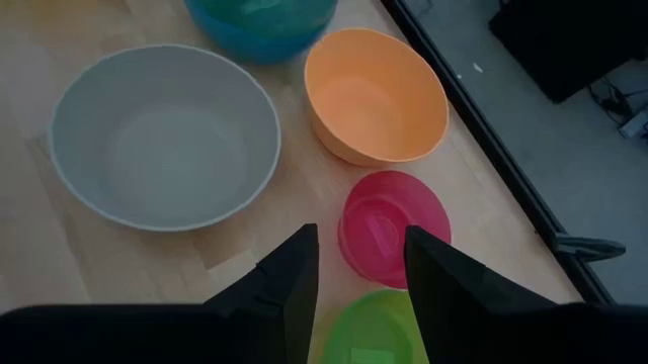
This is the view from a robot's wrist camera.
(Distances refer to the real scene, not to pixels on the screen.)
<question>How distant is the spot at pixel x=480, y=298 from the spot at pixel x=239, y=124? Tell me briefly.</question>
<answer>Around 12.4in.</answer>
<question>The spot at pixel x=208, y=189 — depth? Tell me briefly.</question>
<answer>Maybe 12.5in.</answer>
<question>By what amount is the spot at pixel x=239, y=124 deeper than the spot at pixel x=480, y=298? Tell me briefly.</question>
<answer>11.0in, approximately.</answer>
